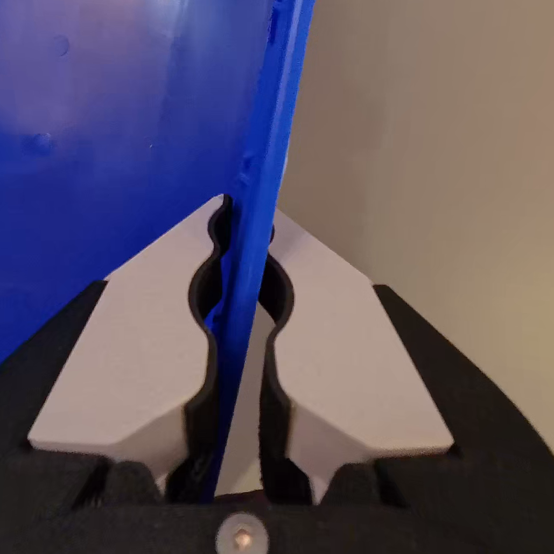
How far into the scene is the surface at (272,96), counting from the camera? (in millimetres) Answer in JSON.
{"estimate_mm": 100}
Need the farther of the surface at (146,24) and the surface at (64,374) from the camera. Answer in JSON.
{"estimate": "surface at (146,24)"}
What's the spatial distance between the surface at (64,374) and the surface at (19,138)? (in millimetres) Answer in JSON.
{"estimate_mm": 151}
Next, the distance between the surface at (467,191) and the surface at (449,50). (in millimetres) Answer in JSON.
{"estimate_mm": 60}
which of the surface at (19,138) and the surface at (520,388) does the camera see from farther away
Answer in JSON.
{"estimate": "surface at (520,388)"}
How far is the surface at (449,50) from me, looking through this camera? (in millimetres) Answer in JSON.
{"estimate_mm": 183}
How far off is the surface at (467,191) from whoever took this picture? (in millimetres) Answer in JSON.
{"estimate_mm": 192}
